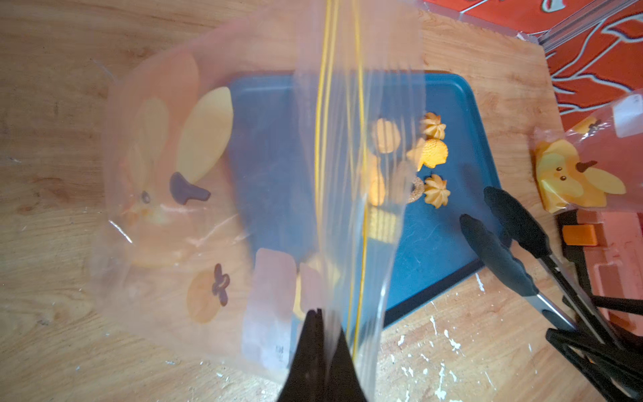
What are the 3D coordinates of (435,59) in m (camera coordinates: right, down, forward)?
(0.176, -0.202, 0.362)

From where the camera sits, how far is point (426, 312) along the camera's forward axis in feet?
0.917

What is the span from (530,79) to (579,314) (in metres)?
0.460

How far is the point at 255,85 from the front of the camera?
0.763 ft

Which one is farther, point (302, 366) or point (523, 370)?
point (523, 370)

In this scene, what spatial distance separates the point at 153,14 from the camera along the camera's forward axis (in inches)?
8.22

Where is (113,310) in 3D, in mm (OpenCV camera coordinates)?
(-158, 81, 167)

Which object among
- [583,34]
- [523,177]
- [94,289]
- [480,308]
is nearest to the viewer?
[94,289]

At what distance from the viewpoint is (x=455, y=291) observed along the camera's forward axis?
0.303m

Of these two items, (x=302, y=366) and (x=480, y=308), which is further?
(x=480, y=308)

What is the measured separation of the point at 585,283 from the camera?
401 millimetres

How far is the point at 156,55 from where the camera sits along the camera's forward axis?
205 millimetres

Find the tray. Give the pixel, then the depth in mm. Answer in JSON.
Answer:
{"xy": [435, 243], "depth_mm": 296}

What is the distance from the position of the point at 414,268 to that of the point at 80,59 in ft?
1.222

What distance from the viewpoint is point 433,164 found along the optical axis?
30.2 cm

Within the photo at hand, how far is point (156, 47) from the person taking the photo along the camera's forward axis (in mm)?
205

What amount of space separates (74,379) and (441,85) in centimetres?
49.2

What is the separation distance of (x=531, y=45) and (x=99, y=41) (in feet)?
2.467
